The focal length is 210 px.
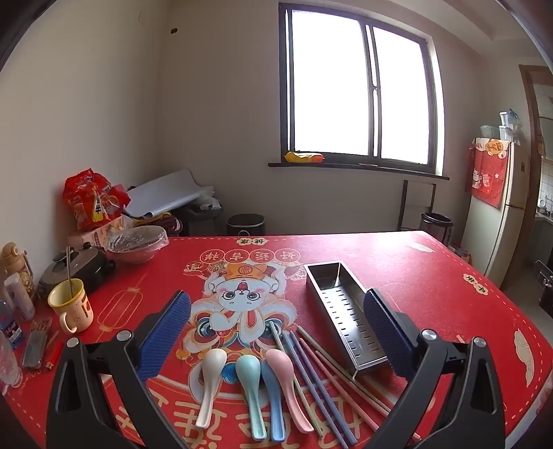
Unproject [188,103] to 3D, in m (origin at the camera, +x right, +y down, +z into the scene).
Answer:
(-0.583, -0.850, 1.165)

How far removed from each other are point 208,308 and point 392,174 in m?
1.52

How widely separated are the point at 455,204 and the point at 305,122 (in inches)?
62.33

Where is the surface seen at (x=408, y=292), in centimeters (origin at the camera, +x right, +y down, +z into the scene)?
(31.1, 14.6, 41.3)

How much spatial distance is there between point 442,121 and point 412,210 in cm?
88.6

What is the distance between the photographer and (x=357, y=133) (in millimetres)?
1395

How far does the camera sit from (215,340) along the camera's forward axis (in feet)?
1.04

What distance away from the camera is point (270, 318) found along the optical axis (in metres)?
0.37

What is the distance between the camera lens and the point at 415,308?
35.8 centimetres

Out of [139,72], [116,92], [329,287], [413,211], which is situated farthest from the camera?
[413,211]

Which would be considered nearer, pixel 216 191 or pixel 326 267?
pixel 326 267

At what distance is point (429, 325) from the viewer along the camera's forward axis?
0.30 meters

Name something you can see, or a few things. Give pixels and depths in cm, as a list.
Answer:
- red printed table mat [397,255]: 57.6 cm
- long perforated steel utensil tray [341,307]: 39.3 cm

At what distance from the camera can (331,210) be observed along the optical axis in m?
1.45

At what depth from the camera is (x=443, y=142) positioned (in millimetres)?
1301

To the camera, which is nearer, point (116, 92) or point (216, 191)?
point (116, 92)

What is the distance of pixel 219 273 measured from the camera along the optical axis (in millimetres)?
517

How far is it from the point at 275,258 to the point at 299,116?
3.801ft
